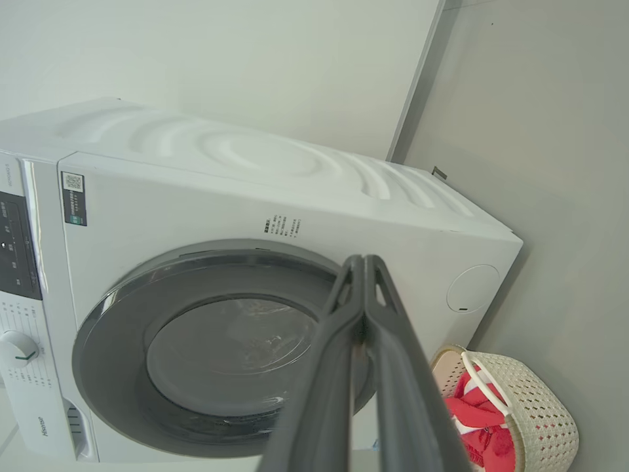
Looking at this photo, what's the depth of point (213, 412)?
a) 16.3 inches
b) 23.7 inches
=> b
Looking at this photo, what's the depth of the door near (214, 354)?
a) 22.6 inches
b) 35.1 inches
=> a
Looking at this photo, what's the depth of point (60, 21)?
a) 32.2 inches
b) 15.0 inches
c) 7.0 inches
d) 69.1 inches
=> a
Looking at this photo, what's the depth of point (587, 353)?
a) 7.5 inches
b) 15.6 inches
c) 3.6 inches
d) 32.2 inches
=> b
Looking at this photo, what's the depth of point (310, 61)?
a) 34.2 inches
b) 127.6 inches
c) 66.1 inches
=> a
